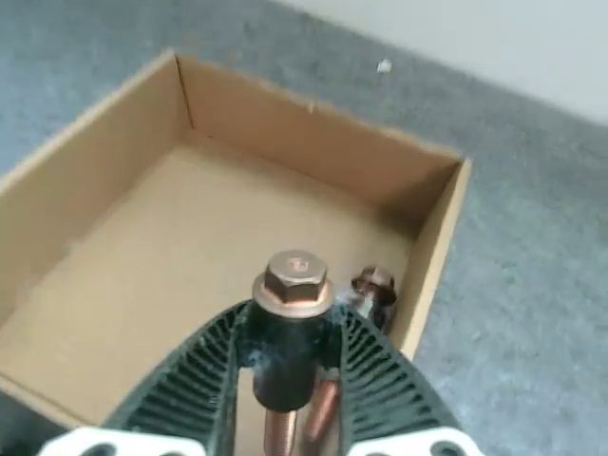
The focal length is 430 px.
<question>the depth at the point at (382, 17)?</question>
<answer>Depth: 31.6 centimeters.</answer>
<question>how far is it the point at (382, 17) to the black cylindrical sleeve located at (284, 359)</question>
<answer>That's roughly 28.5 centimeters.</answer>
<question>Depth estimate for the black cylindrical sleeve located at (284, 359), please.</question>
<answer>10.9 centimeters or so.</answer>
